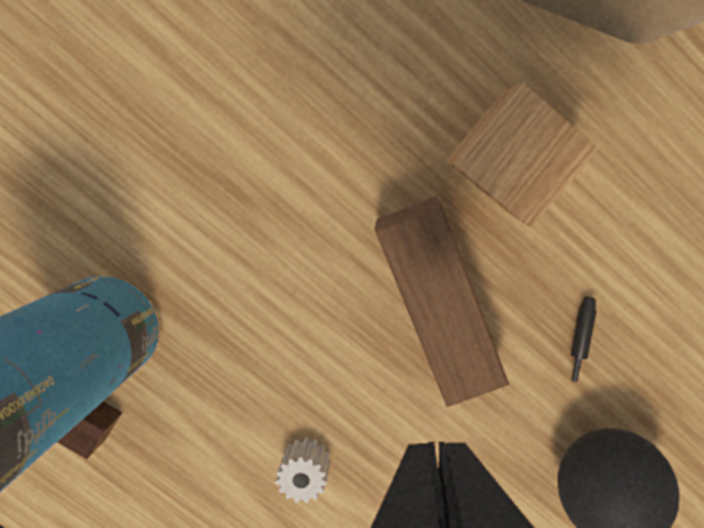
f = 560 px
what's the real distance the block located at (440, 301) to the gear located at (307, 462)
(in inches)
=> 4.4 inches
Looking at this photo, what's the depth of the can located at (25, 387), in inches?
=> 7.8 inches
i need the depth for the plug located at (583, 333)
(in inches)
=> 10.9 inches
